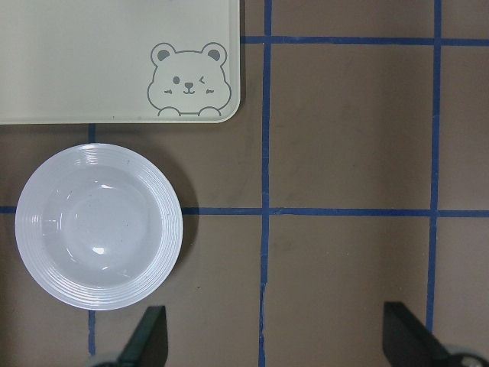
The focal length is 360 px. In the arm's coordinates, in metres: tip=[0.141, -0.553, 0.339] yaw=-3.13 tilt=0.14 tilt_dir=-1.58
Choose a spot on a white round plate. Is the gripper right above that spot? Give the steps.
White round plate: pixel (97, 225)
Going straight down, the gripper lands at: (255, 230)
Gap right in the image ≈ -0.222 m
Gap up in the image ≈ 0.014 m
Image right, in the arm's axes = (cos(yaw), sin(yaw)) = (cos(-3.13), sin(-3.13)) = (-1.000, -0.012)
Image up, in the arm's axes = (-sin(yaw), cos(yaw)) = (0.012, -1.000)
Move = gap right * image right + gap up * image up = -0.222 * (-1.000, -0.012) + 0.014 * (0.012, -1.000) = (0.222, -0.011) m
Goal = tip + move = (0.141, -0.553) + (0.222, -0.011) = (0.363, -0.564) m
Length of the move = sqrt(0.222^2 + (-0.011)^2) = 0.222 m
Lined up (within 0.02 m)? 0.222 >= 0.02, so no
